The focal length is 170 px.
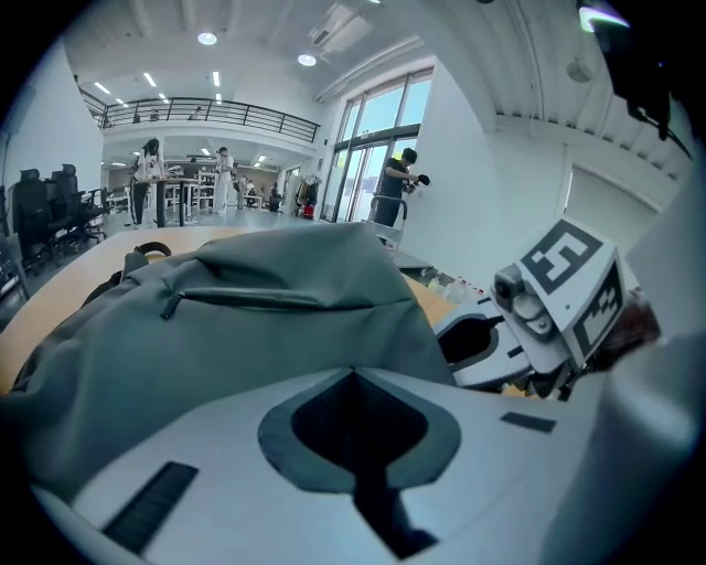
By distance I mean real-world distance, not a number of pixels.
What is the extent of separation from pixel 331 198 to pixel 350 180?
3.029 feet

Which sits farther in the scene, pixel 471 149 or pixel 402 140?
pixel 402 140

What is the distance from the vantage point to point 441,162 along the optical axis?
2113 mm

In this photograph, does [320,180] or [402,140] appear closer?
[402,140]

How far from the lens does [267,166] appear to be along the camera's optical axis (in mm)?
5646

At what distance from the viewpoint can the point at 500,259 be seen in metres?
1.72

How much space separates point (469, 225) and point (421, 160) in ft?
4.73

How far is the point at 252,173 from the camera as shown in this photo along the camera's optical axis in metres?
5.55

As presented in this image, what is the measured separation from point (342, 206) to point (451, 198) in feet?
10.66

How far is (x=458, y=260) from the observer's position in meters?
2.19

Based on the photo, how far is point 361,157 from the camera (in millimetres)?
3808

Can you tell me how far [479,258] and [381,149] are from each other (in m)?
3.40

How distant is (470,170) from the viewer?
180.9 centimetres

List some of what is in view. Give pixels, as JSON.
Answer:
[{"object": "fabric", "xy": [320, 337]}, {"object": "closed front-pocket zip", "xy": [255, 299]}]

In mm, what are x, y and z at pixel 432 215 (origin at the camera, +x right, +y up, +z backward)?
(1325, 1115, -2415)

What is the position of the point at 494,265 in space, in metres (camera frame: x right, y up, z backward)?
(1.895, 0.253, -1.783)

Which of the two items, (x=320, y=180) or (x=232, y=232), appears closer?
(x=232, y=232)

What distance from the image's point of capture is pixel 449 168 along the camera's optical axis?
80.40 inches
